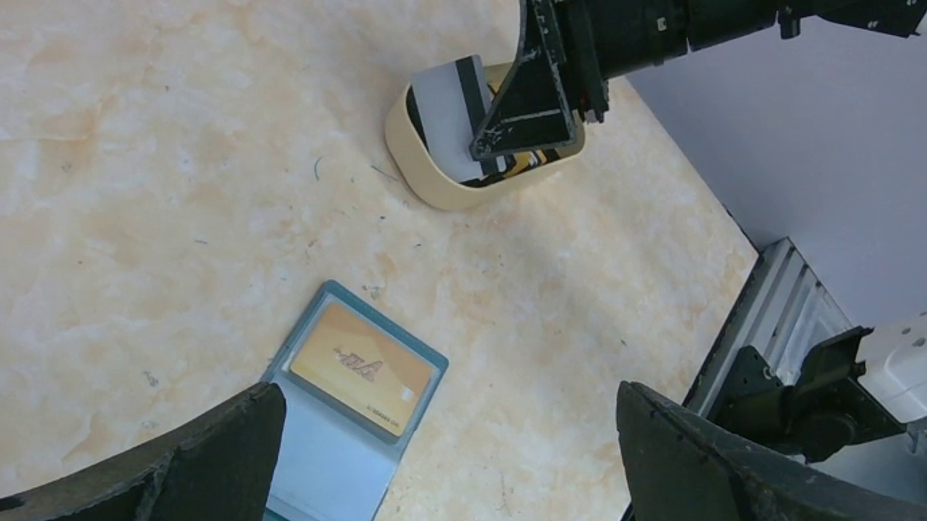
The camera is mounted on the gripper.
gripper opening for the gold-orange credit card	5.4 cm
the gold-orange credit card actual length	8.6 cm
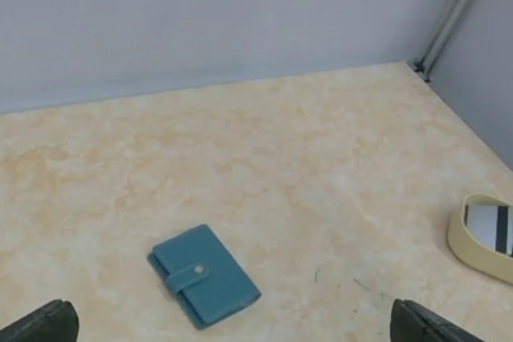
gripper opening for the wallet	7.5 cm
